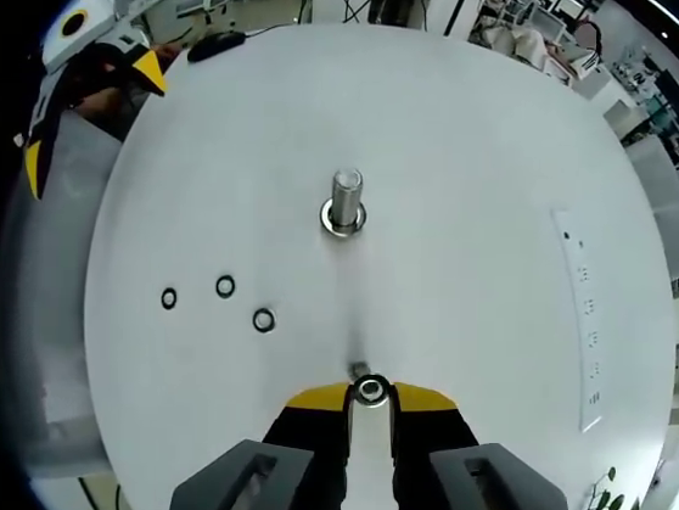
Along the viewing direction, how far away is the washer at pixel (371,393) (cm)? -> about 11.5 centimetres
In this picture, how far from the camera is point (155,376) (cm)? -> about 16.5 centimetres
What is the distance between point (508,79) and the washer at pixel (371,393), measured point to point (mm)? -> about 550 millimetres
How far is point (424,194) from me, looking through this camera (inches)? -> about 8.9 inches
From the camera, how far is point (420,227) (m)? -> about 0.214 metres
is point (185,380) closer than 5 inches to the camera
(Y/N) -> N
